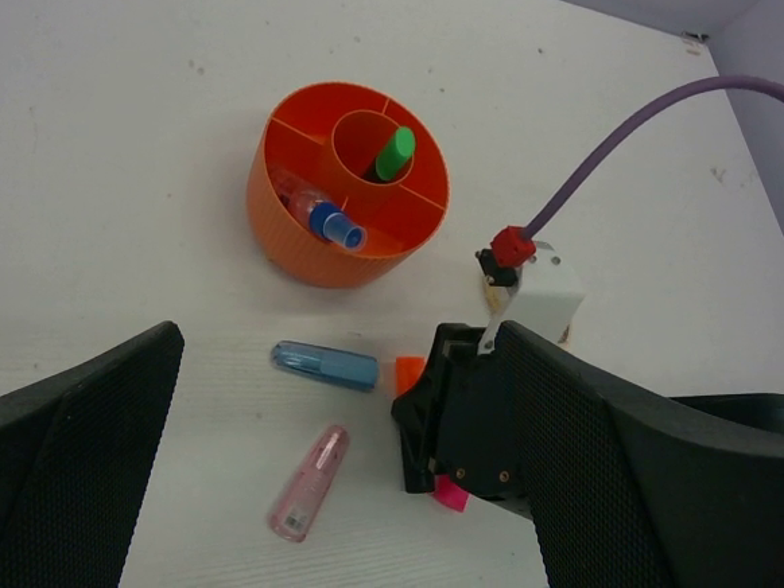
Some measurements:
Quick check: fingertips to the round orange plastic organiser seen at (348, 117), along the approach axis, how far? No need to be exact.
around 24 centimetres
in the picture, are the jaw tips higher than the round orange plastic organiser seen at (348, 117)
no
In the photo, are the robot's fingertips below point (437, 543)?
no
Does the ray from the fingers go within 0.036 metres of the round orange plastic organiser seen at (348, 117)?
no
